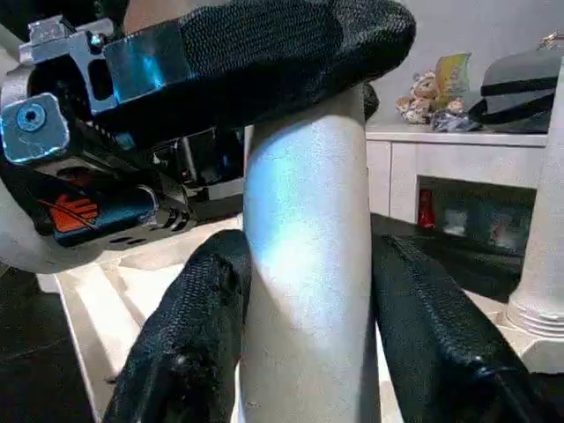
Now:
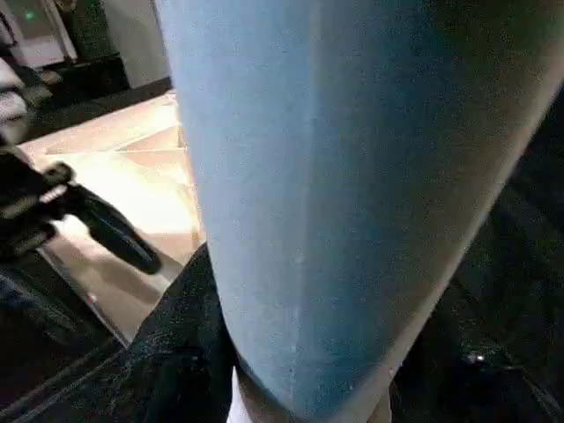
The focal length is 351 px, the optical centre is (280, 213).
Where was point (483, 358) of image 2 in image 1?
on the gripper
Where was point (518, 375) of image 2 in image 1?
on the gripper
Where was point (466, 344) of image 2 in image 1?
on the gripper
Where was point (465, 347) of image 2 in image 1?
on the gripper
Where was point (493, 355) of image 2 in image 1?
on the gripper
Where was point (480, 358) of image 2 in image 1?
on the gripper
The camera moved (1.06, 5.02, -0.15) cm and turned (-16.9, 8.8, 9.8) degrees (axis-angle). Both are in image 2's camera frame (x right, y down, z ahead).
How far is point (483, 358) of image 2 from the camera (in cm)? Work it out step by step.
Same point in image 1: it moves with the camera, so can't triangulate
Estimated depth ≈ 6.7 cm
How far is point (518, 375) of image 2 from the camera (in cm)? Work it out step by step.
Same point in image 1: it moves with the camera, so can't triangulate
Estimated depth ≈ 6.2 cm
